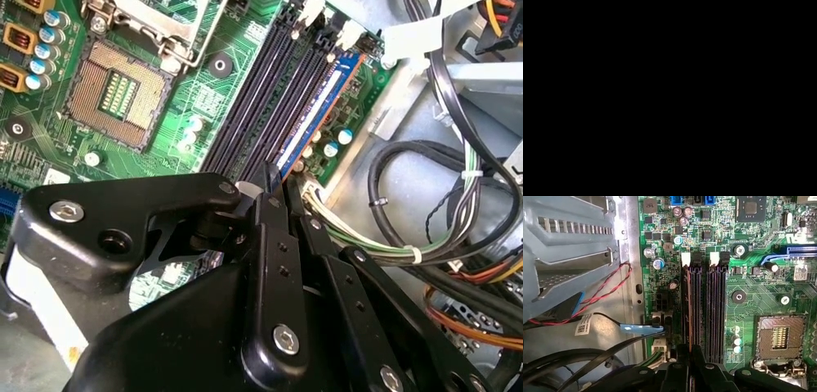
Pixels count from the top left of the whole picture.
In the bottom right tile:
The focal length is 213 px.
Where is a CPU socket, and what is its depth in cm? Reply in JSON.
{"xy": [778, 337], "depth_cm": 18.6}
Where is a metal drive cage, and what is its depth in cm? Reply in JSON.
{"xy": [560, 235], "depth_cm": 8.5}
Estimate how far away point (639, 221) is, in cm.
16.4
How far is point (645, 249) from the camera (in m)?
0.17
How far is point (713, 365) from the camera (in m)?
0.12
